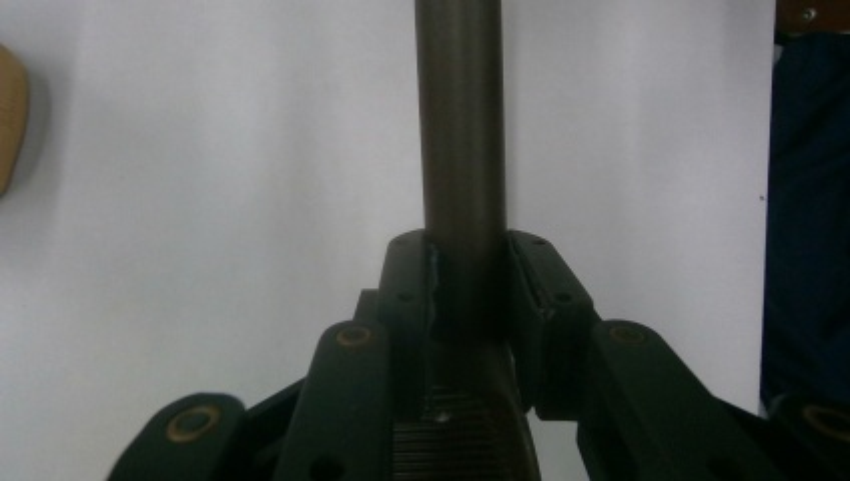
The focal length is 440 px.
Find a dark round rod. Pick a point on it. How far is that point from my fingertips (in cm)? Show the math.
Where the fingertips would meet: pixel (464, 265), depth ≈ 11.2 cm
Dark round rod: pixel (458, 25), depth ≈ 7.4 cm
Ahead = object depth − fingertip depth = 7.4 − 11.2 = -3.8 cm
Right of the fingertips ≈ -0.5 cm
Down from the fingertips ≈ -4.4 cm
Straight-line distance = √(ahead² + right² + down²) = √((-3.8)² + (-0.5)² + (-4.4)²) = 5.8 cm
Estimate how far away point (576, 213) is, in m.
0.183
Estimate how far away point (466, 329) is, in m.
0.081
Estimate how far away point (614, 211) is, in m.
0.183
